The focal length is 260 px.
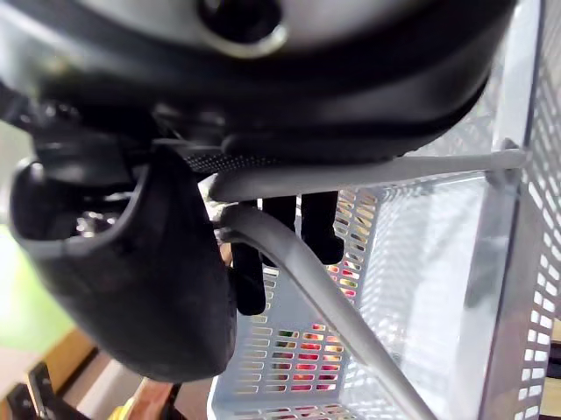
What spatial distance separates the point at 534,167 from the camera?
0.458 ft

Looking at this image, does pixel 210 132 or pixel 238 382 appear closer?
pixel 210 132

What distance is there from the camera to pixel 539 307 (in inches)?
6.62

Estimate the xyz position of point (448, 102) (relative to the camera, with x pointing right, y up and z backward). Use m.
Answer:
(0.035, 0.023, -0.056)

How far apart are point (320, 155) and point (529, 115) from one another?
0.14 m

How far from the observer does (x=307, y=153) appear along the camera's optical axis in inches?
2.55

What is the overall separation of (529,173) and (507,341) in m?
0.09

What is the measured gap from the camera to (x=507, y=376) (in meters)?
0.14

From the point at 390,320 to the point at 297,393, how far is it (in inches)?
5.25

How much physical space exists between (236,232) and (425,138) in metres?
0.06

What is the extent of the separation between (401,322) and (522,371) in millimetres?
147

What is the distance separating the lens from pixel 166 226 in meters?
0.05

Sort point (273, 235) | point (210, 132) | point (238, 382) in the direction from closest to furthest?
point (210, 132) < point (273, 235) < point (238, 382)

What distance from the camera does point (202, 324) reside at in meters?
0.07

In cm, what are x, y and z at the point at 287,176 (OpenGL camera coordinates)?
(0.1, 1.0, -7.4)

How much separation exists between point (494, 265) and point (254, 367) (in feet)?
0.77

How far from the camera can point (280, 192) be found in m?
0.08

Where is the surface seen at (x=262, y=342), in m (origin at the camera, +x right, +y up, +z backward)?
(-0.024, -0.135, -0.276)

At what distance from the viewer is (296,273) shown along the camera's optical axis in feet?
0.27

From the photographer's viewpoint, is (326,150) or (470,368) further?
(470,368)

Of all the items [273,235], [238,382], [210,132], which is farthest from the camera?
[238,382]

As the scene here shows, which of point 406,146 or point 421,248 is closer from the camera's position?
point 406,146

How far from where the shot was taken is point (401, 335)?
0.982ft
